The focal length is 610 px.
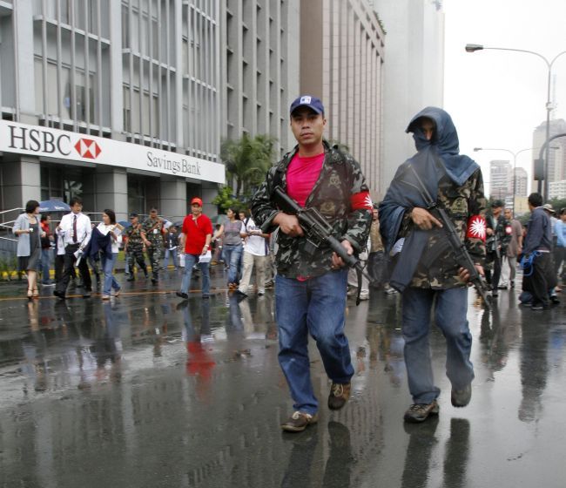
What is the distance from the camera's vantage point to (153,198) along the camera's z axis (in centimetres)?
3106

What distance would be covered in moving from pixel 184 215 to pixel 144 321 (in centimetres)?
2334

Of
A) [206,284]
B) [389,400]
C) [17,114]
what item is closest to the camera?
[389,400]

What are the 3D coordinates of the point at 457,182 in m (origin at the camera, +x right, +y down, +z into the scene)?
(1.14, -0.40, 3.96)

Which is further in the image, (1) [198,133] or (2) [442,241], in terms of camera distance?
(1) [198,133]

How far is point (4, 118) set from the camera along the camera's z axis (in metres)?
20.7

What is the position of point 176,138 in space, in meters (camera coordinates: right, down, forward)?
(-5.39, -5.35, 30.66)

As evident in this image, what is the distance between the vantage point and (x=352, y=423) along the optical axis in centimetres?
400

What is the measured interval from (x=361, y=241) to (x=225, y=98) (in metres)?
37.0

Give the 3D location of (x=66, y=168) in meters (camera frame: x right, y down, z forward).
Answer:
(-8.85, -3.08, 24.83)

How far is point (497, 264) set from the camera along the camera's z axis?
1168 centimetres

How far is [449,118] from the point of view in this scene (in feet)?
13.4

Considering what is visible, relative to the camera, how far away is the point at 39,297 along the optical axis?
39.1ft

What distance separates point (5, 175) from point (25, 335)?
49.3 ft

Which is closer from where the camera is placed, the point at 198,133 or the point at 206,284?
the point at 206,284

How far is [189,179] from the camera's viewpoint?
105 ft

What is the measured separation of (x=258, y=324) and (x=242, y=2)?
125ft

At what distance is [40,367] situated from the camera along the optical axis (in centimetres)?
579

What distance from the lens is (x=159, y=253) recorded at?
17438 millimetres

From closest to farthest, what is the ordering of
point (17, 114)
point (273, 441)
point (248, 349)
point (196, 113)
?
1. point (273, 441)
2. point (248, 349)
3. point (17, 114)
4. point (196, 113)

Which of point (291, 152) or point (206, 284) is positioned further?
point (206, 284)

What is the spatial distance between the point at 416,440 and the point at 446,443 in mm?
173

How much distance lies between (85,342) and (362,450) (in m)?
4.44
